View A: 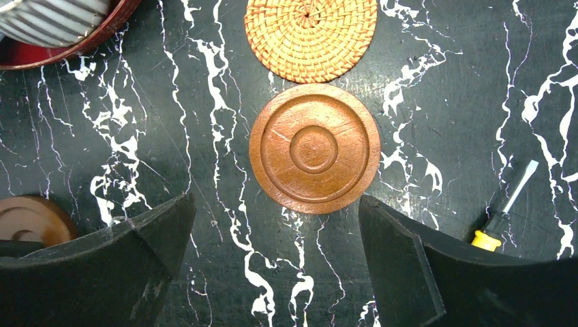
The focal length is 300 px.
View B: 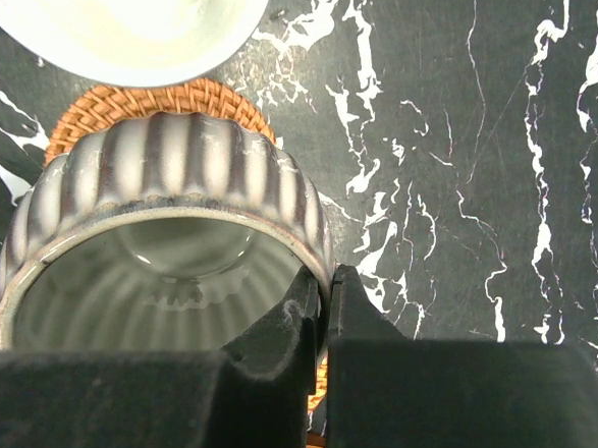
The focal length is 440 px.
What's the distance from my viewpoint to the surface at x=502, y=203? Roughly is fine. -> 26 centimetres.
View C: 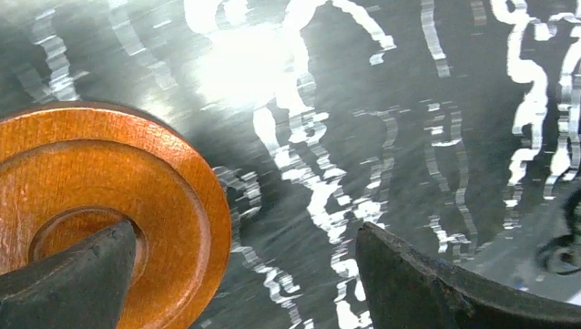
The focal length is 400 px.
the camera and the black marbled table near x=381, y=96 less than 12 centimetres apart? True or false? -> False.
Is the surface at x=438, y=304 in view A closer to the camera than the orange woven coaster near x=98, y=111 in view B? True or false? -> True.
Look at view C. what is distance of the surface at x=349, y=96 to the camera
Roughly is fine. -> 18 centimetres.
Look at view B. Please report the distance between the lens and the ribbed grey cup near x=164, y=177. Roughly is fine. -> 10 centimetres.
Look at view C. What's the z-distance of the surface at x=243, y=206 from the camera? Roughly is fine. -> 17 centimetres.
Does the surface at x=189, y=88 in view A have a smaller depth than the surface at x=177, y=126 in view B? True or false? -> False.
